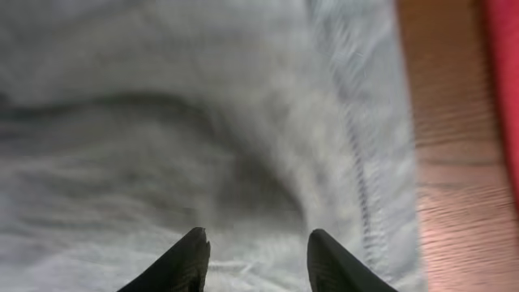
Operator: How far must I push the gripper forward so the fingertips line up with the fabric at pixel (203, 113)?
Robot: 0.8 in
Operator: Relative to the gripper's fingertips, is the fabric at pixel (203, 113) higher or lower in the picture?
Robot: higher
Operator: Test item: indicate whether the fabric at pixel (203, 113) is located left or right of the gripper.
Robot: left
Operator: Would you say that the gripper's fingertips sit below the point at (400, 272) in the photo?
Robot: no
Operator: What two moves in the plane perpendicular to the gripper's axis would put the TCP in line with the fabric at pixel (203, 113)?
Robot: 0.8 in to the left; 1.6 in up
